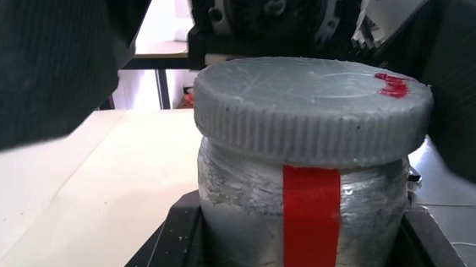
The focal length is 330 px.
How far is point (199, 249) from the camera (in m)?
0.071
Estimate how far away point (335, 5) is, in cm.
9.2
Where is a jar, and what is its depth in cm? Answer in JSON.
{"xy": [309, 141], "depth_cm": 5.5}
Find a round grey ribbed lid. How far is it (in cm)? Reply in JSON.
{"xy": [287, 111], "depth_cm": 5.4}
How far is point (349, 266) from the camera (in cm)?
6.5
